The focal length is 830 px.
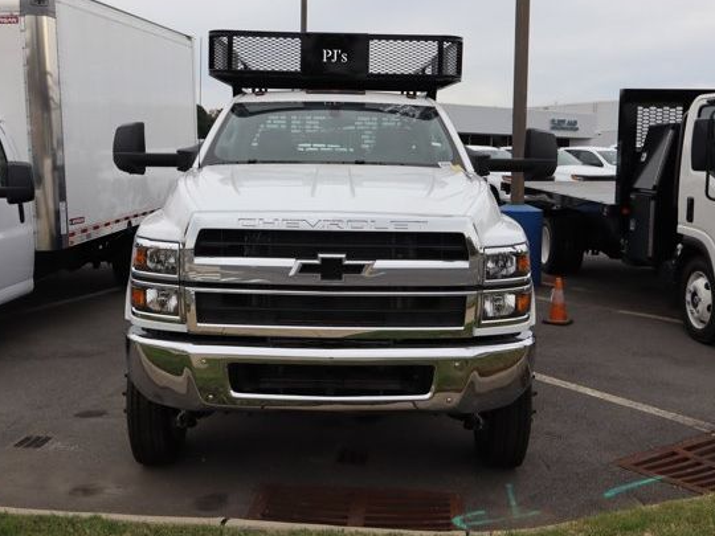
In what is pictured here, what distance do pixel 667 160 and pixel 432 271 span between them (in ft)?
19.8

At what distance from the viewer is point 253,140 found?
552 cm

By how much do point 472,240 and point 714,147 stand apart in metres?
4.69

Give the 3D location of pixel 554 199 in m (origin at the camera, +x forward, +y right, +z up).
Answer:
(11.81, 2.78, 0.98)

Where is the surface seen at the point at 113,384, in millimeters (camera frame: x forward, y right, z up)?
(6467, -1906, -909)

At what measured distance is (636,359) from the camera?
7478mm

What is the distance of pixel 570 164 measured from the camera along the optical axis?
20.2 metres

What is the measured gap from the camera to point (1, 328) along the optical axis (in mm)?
8340

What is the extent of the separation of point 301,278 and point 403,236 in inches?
21.1

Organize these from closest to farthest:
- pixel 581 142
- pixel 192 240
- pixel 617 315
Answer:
pixel 192 240 → pixel 617 315 → pixel 581 142

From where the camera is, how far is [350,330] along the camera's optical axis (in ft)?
13.0

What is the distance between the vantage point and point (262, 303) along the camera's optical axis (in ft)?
13.1

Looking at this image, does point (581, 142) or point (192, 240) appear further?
point (581, 142)

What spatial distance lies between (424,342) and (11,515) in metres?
2.07

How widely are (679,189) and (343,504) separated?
5.72 metres

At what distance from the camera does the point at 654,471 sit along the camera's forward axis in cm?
487

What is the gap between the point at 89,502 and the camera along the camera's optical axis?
429 cm

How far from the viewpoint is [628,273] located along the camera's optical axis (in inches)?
502

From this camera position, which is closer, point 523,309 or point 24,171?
point 523,309

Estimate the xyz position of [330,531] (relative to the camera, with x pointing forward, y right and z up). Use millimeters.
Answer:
(3753, -122, -1186)

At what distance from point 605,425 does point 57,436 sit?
11.9 feet

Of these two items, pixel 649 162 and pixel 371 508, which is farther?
pixel 649 162

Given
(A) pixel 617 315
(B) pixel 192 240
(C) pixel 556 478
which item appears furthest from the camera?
(A) pixel 617 315
